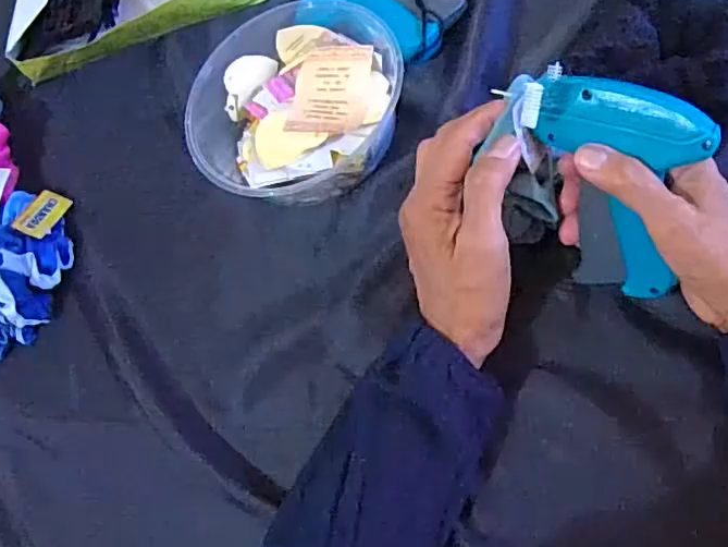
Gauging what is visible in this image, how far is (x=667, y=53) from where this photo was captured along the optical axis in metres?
0.39

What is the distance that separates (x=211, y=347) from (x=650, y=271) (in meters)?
0.28

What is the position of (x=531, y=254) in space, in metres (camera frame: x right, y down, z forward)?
(0.100, -0.012, 0.395)

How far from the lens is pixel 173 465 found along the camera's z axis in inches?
16.65

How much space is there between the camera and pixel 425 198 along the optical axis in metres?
0.35

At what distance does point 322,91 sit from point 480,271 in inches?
7.59

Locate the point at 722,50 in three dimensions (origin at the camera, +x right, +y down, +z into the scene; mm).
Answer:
(222, -151, 371)

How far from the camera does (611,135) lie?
32.1 cm

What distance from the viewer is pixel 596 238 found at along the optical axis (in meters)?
0.37

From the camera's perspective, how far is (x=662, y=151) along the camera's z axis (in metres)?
0.31

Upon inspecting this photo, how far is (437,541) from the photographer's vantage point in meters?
0.35

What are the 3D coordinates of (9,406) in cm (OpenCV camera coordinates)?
(-29.5, 9.6, 48.3)

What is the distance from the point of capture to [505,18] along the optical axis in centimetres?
45.5

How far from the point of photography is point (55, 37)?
53.0 cm
